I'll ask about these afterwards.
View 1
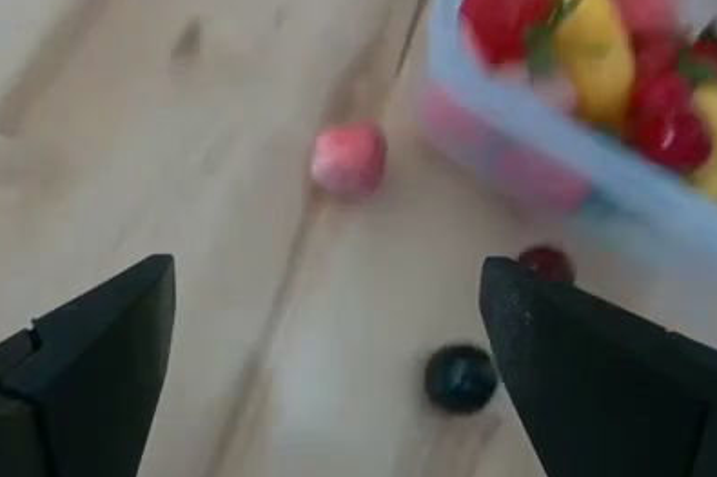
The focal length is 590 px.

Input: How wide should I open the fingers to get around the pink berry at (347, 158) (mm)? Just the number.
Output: 26
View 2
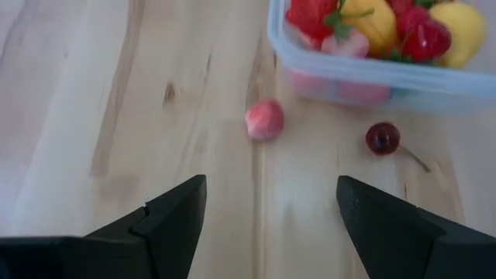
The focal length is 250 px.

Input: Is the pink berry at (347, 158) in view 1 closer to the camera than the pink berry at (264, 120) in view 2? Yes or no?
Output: no
